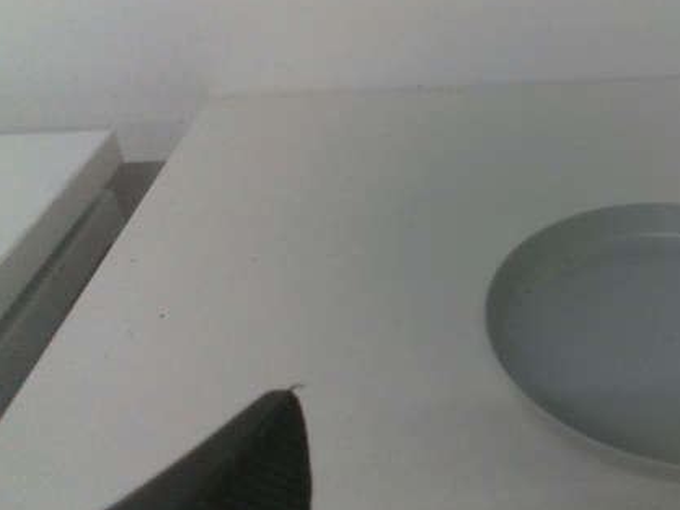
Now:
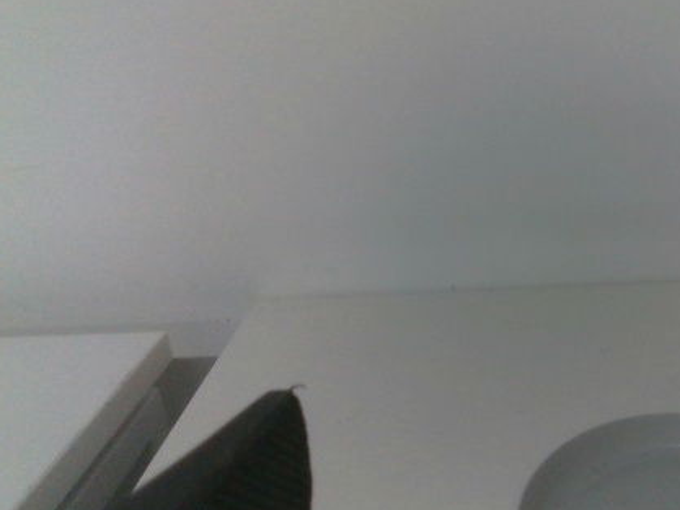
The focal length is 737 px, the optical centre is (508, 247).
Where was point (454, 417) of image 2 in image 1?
[421, 212]
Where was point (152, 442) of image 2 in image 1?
[108, 243]
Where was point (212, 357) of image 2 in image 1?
[161, 162]
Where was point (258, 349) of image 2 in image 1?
[212, 148]
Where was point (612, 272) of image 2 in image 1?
[590, 68]
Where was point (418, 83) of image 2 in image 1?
out of view
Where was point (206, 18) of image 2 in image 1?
out of view
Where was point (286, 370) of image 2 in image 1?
[242, 168]
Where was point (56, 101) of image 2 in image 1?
out of view
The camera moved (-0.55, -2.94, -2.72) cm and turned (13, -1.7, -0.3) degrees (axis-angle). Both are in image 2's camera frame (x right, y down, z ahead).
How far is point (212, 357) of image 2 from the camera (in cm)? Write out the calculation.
Same point in image 1: (161, 162)
Lens distortion: small
Corrected for the turn = (161, 162) rotated by (-13, 1.7, 0.3) degrees = (188, 328)
Parallax in y = 328 - 357 = -29 px
Pixels from centre = 328 - 247 = 81 px
Depth = (focal length * move down - pixels from centre * move ahead) / parallax = (737 * (-2.94) - 81 * (-2.72)) / (-29) = (-2166.78 - (-220.32)) / (-29) = -1946.46 / (-29) = 67.1 cm
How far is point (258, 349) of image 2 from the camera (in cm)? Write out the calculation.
Same point in image 1: (212, 148)
Lens distortion: small
Corrected for the turn = (212, 148) rotated by (-13, 1.7, 0.3) degrees = (239, 315)
Parallax in y = 315 - 349 = -34 px
Pixels from centre = 315 - 247 = 68 px
Depth = (focal length * move down - pixels from centre * move ahead) / parallax = (737 * (-2.94) - 68 * (-2.72)) / (-34) = (-2166.78 - (-184.96)) / (-34) = -1981.82 / (-34) = 58.3 cm
